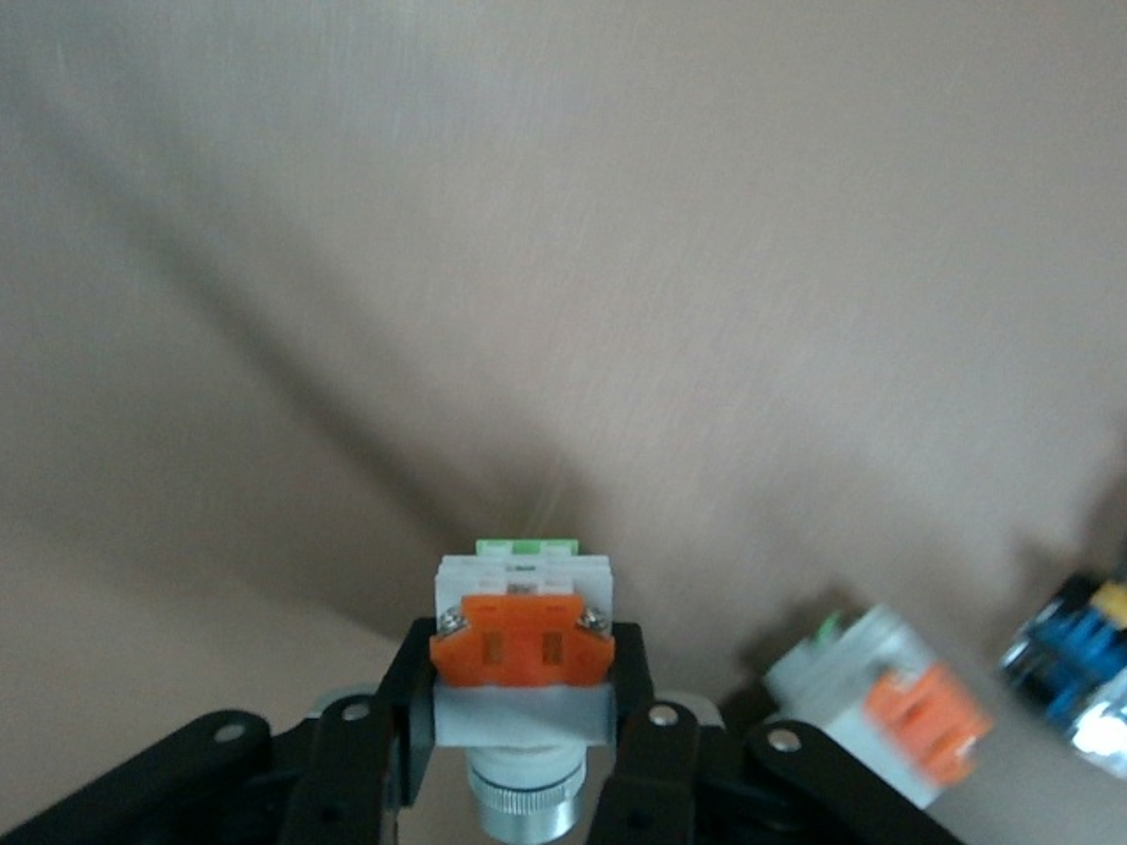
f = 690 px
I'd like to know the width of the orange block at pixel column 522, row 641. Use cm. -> about 1.8 cm
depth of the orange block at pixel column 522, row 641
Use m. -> about 0.131 m
